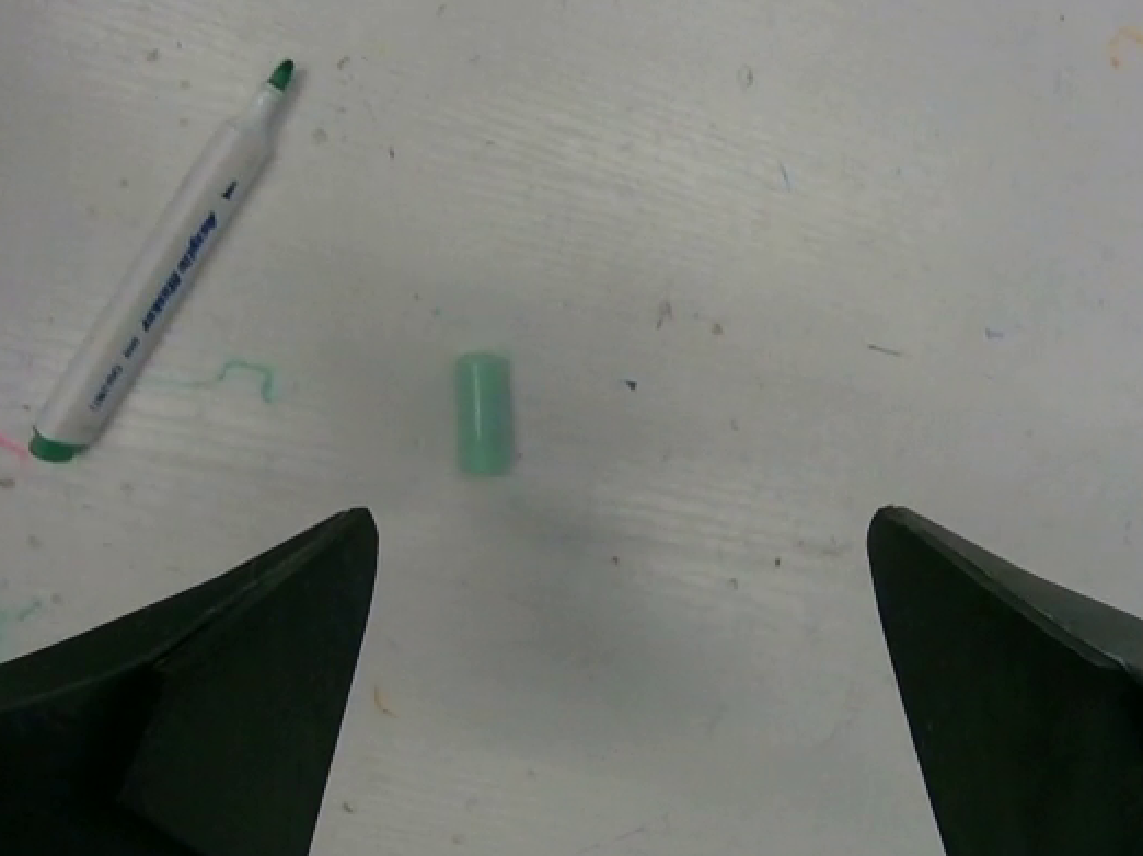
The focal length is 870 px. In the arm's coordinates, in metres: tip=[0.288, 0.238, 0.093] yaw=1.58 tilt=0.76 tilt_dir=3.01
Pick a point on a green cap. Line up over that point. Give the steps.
Green cap: at (482, 371)
Where the gripper would land: (585, 418)
Offset right in the image ≈ -0.026 m
Offset up in the image ≈ 0.013 m
Image right, in the arm's axes = (cos(yaw), sin(yaw)) = (cos(1.58), sin(1.58)) = (-0.009, 1.000)
Image up, in the arm's axes = (-sin(yaw), cos(yaw)) = (-1.000, -0.009)
Move = offset right * image right + offset up * image up = -0.026 * (-0.009, 1.000) + 0.013 * (-1.000, -0.009) = (-0.013, -0.026) m
Target = tip + move = (0.288, 0.238) + (-0.013, -0.026) = (0.275, 0.212) m
Distance to move = sqrt((-0.013)^2 + (-0.026)^2) = 0.029 m
Already lined up (within 0.02 m)? 0.029 >= 0.02, so no
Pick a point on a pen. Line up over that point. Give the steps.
Pen: at (160, 276)
Where the gripper would land: (585, 418)
Offset right in the image ≈ -0.101 m
Offset up in the image ≈ 0.038 m
Image right, in the arm's axes = (cos(yaw), sin(yaw)) = (cos(1.58), sin(1.58)) = (-0.009, 1.000)
Image up, in the arm's axes = (-sin(yaw), cos(yaw)) = (-1.000, -0.009)
Move = offset right * image right + offset up * image up = -0.101 * (-0.009, 1.000) + 0.038 * (-1.000, -0.009) = (-0.037, -0.101) m
Target = tip + move = (0.288, 0.238) + (-0.037, -0.101) = (0.251, 0.137) m
Distance to move = sqrt((-0.037)^2 + (-0.101)^2) = 0.108 m
Already lined up (within 0.02 m)? 0.108 >= 0.02, so no
